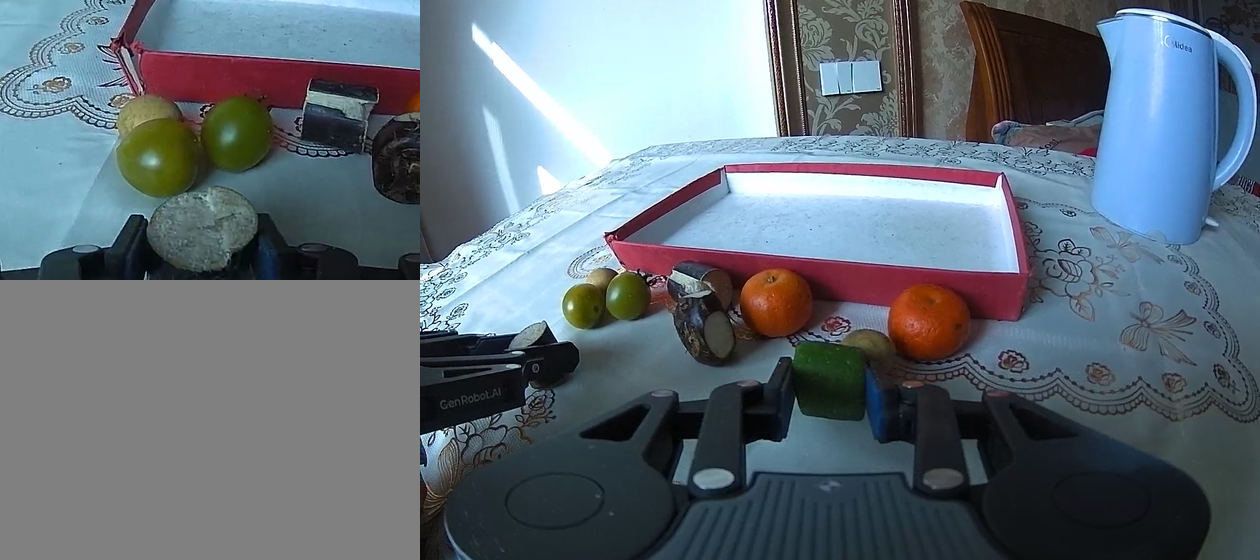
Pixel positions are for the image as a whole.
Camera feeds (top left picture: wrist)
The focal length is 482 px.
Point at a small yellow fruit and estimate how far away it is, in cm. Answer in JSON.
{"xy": [143, 112], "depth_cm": 22.2}
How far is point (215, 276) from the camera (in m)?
0.129
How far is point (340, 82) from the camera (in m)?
0.241
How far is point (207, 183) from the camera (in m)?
0.213
